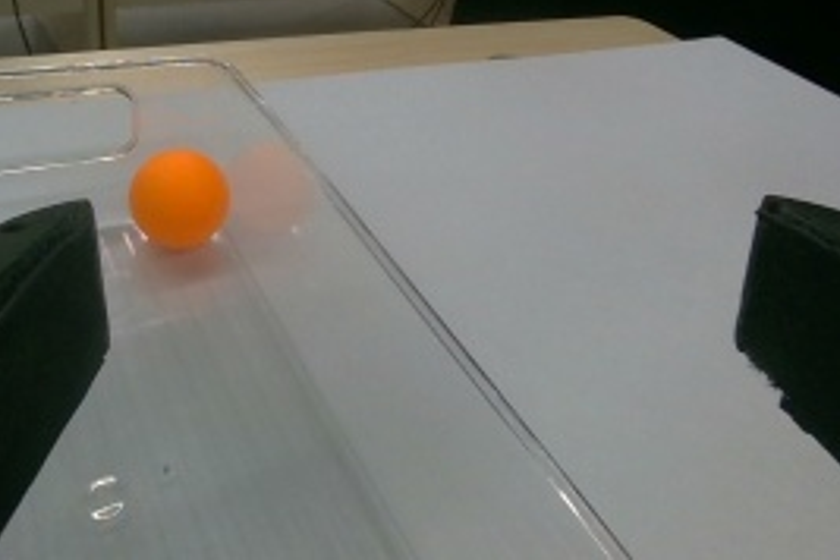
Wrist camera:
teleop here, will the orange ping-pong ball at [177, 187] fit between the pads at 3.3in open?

Yep.

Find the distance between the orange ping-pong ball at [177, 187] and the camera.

Roughly 269mm.

